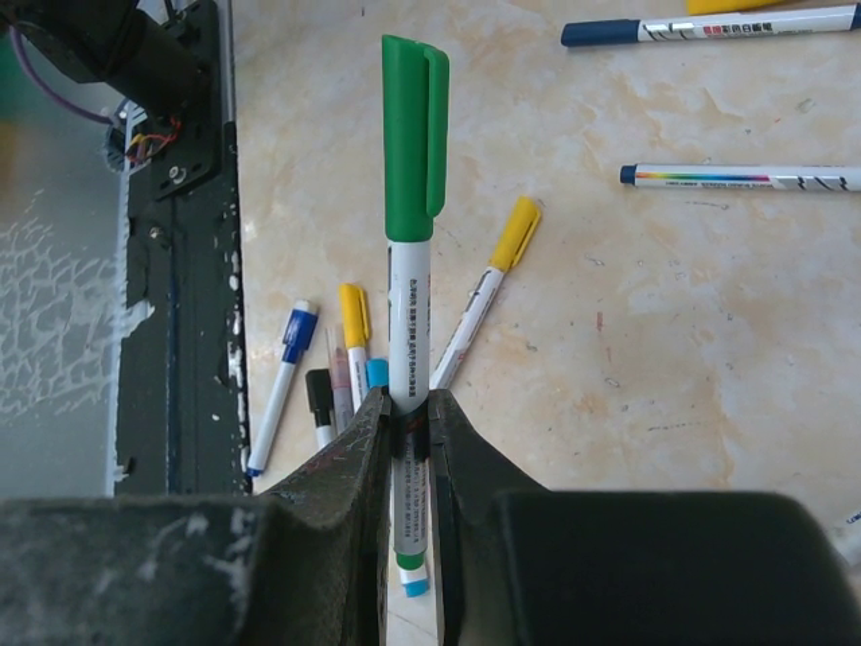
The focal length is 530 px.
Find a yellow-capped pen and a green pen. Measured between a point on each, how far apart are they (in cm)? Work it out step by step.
Yellow-capped pen: at (525, 218), depth ≈ 27.8 cm
Green pen: at (413, 66), depth ≈ 10.3 cm
Gap in the image plane ≈ 5.4 cm
Depth gap = 27.8 - 10.3 = 17.5 cm
Total distance = √(gap in the image plane² + depth gap²) = √(5.4² + 17.5²) = 18.3 cm
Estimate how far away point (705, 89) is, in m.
0.262
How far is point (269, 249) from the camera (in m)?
0.369
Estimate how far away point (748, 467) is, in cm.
21.4
